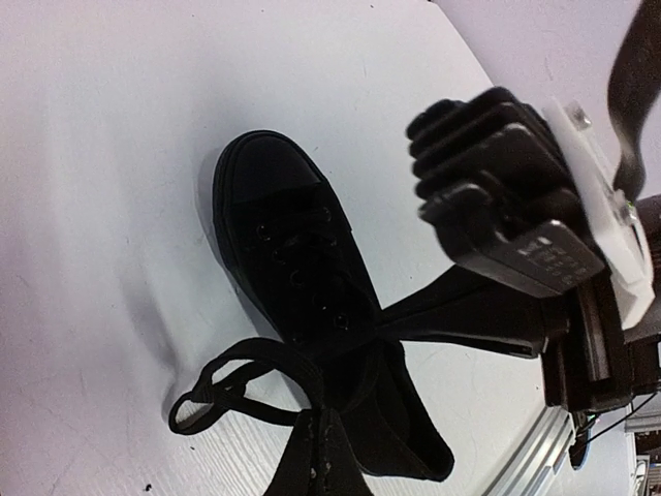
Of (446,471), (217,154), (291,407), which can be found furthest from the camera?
(217,154)

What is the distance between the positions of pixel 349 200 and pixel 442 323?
0.572 feet

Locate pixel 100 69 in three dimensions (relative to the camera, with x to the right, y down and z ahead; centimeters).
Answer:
(-17.2, -13.4, 21.4)

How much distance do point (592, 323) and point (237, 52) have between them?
1.073 ft

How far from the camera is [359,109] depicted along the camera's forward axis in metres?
0.341

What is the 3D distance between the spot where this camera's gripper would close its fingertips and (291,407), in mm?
132

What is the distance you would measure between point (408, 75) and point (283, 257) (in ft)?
1.130

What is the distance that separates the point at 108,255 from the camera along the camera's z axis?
0.186 m

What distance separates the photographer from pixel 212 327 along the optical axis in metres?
0.205

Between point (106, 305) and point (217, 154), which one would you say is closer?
point (106, 305)

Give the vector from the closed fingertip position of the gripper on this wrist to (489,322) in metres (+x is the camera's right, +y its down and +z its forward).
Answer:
(0.060, -0.022, 0.021)

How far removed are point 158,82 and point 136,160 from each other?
7.5cm

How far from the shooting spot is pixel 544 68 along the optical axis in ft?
1.688

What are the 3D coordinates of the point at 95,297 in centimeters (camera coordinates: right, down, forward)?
(-13.2, 3.2, 17.4)

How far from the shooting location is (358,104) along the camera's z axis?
1.127 feet

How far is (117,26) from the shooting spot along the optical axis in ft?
0.759

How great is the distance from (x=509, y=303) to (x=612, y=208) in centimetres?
7.0

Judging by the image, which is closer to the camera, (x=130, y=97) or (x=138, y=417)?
(x=138, y=417)

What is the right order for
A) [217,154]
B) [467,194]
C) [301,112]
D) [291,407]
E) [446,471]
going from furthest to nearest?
1. [301,112]
2. [217,154]
3. [291,407]
4. [446,471]
5. [467,194]

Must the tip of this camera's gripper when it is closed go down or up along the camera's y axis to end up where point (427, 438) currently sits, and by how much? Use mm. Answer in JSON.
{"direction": "down", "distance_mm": 65}

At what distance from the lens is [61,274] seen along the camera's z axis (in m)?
0.167

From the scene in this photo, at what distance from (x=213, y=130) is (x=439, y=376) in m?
0.277

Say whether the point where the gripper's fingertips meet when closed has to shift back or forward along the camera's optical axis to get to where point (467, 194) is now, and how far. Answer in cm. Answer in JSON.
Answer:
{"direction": "back", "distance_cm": 4.2}

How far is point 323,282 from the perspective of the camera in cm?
19.3

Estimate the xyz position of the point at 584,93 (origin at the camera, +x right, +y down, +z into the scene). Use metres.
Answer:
(0.471, -0.266, 0.471)

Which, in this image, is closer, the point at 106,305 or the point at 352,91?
the point at 106,305

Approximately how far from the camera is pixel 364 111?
1.126ft
